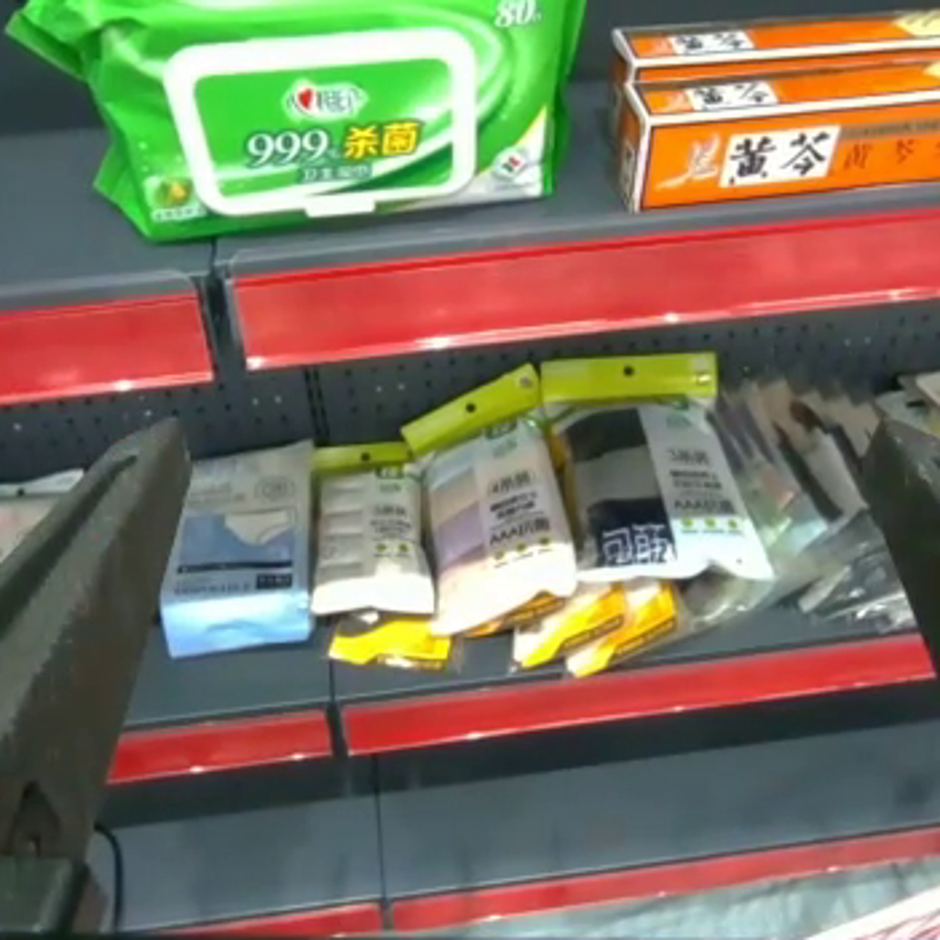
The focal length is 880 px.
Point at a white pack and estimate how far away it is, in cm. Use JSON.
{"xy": [370, 563], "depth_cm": 71.0}
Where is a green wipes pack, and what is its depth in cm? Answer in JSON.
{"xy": [293, 108], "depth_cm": 33.2}
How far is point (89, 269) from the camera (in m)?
0.378
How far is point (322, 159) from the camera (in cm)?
35.1
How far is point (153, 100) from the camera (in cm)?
33.2
